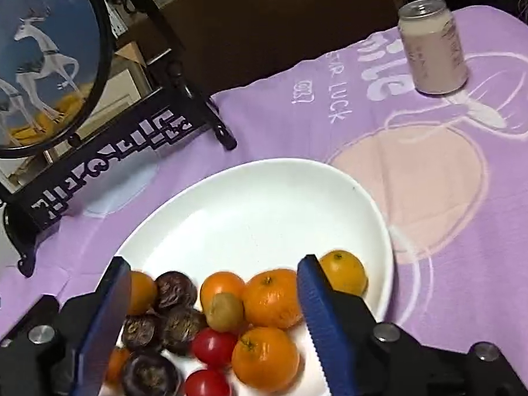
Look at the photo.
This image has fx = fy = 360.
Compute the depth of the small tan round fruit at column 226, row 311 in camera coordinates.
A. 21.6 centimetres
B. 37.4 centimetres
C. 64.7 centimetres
A
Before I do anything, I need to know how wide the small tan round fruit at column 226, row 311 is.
2.5 centimetres
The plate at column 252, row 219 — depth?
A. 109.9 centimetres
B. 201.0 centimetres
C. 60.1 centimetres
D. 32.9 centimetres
D
